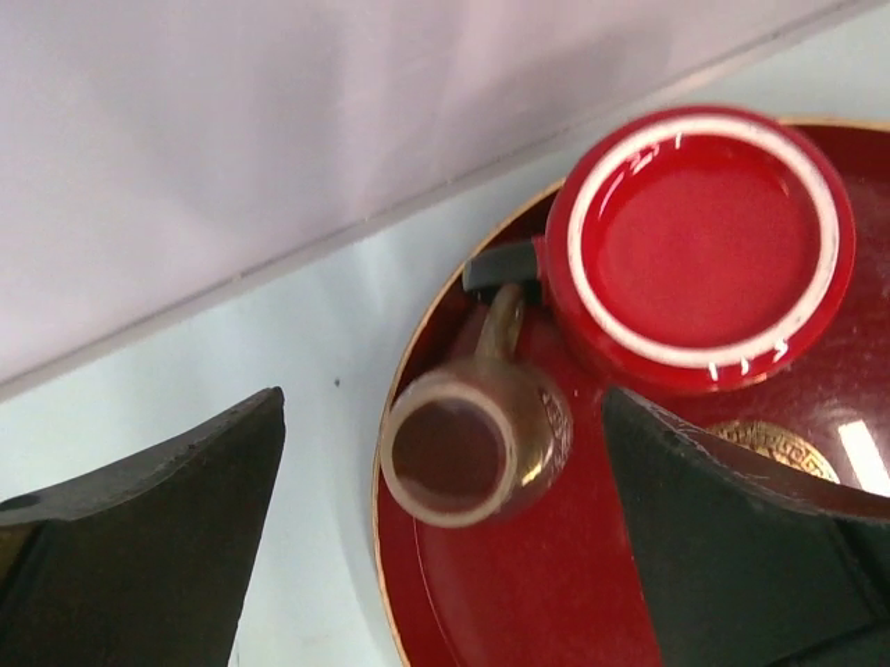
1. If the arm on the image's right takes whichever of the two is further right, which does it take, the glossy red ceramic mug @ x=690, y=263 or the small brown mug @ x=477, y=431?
the glossy red ceramic mug
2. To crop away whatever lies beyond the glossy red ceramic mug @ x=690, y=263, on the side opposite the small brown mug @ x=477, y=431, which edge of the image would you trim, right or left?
right
